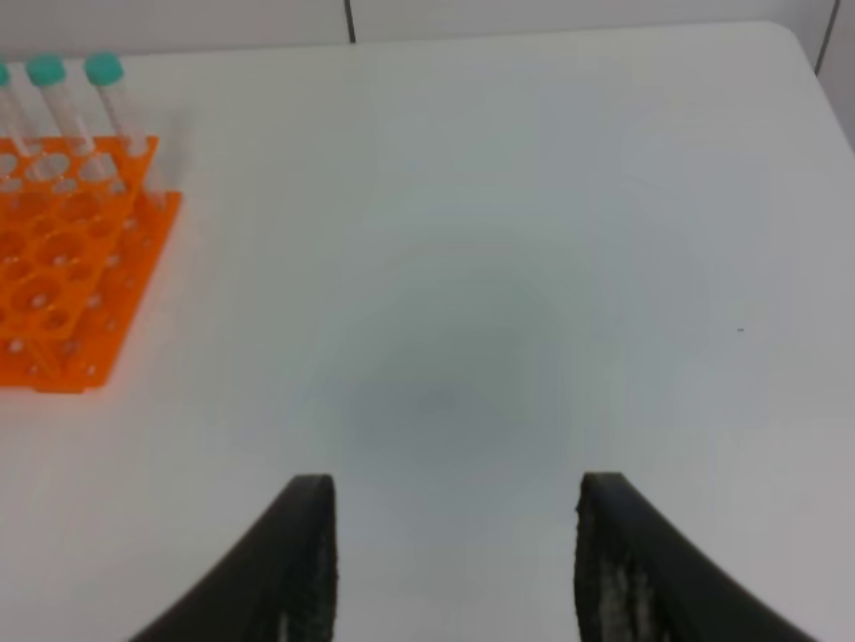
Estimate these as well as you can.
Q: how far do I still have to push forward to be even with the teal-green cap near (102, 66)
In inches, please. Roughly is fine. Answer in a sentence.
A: The approach depth from the fingertips to the teal-green cap near (102, 66) is about 15 inches.
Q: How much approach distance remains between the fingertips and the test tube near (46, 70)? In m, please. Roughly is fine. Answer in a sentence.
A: The remaining forward travel before the fingers are even with the test tube near (46, 70) is 0.40 meters.
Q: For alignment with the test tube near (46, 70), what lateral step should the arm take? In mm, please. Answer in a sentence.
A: Lining my fingers up with the test tube near (46, 70) takes a sideways move of 210 millimeters to the left.
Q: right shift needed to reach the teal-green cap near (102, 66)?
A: no
